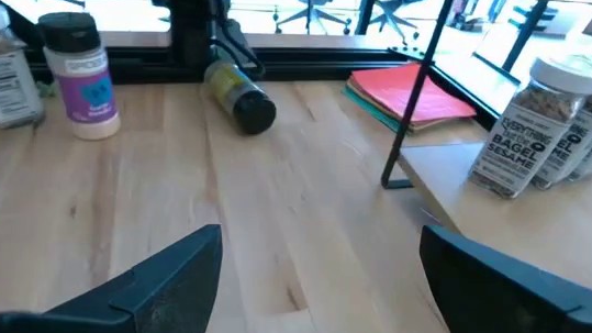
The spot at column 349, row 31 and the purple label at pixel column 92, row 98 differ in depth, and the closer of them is the purple label at pixel column 92, row 98.
